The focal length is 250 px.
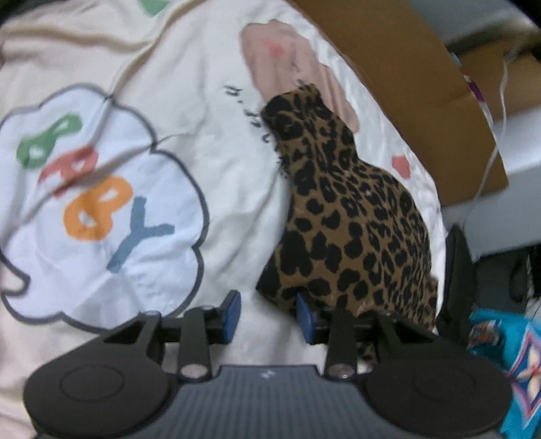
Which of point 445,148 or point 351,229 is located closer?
point 351,229

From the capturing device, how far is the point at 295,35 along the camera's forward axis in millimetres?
276

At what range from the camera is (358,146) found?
0.299 meters

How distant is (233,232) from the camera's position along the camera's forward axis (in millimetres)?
166

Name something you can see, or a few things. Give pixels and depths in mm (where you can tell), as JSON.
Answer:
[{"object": "leopard-print garment", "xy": [351, 220], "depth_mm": 183}, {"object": "brown cardboard box", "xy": [405, 84], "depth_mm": 406}, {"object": "cream blanket", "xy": [216, 142], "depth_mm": 172}, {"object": "white cable", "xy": [503, 107]}]

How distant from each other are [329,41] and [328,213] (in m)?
0.492

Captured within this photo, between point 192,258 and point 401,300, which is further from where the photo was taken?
point 401,300

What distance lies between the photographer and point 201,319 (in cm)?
8.8

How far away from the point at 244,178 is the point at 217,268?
0.070m

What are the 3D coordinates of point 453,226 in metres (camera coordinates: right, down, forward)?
(0.472, -0.027, 0.509)

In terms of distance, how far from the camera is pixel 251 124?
0.641 feet

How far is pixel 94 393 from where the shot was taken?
0.042 metres

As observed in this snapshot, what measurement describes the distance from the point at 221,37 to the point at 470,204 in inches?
24.30

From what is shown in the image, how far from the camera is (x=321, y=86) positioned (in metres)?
0.276

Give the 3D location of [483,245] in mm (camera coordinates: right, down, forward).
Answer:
(597, 24, 501)

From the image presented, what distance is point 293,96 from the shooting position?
0.206 metres

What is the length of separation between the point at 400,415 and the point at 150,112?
0.194 meters
